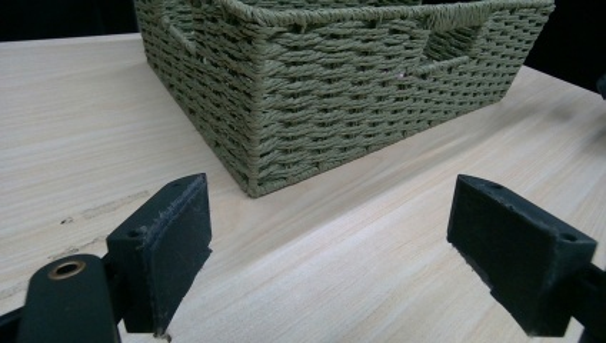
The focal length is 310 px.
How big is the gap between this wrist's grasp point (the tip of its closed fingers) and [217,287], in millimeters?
100

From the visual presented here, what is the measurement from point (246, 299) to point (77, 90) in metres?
0.275

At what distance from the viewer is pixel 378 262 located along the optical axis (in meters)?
0.198

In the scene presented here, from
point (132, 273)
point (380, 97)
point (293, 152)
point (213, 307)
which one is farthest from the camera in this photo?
point (380, 97)

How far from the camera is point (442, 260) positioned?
0.205 metres

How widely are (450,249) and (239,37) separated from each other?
192 millimetres

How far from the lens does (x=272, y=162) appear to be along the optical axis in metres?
0.213

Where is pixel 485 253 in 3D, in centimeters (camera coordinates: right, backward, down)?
(4.8, -8.2, 2.2)

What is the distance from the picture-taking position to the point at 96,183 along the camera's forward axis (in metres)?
0.218

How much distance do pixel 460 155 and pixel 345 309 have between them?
0.674 ft

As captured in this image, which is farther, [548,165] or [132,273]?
[548,165]

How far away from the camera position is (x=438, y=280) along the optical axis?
19.3 centimetres

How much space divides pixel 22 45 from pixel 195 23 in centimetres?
29.5

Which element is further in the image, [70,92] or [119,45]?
[119,45]

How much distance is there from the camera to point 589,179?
0.297m

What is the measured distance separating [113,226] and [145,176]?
0.047m

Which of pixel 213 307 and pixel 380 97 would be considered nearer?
pixel 213 307

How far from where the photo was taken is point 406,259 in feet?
0.665

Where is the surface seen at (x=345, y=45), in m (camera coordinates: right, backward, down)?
(0.026, -0.194, -0.079)

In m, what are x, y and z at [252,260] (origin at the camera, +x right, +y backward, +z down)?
(-0.031, -0.188, 0.054)

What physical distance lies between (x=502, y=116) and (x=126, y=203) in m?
0.408

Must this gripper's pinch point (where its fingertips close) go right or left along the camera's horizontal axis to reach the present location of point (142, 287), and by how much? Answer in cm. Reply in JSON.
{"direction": "left", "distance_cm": 4.5}

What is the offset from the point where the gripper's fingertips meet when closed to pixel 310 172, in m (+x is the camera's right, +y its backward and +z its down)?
(-0.004, -0.132, -0.007)

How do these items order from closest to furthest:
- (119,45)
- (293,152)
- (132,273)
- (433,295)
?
1. (132,273)
2. (433,295)
3. (293,152)
4. (119,45)

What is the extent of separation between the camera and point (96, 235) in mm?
188

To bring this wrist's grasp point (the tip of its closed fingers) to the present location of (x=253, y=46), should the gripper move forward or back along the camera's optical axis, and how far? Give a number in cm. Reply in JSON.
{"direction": "forward", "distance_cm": 5.0}

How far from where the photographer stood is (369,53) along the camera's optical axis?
0.211m
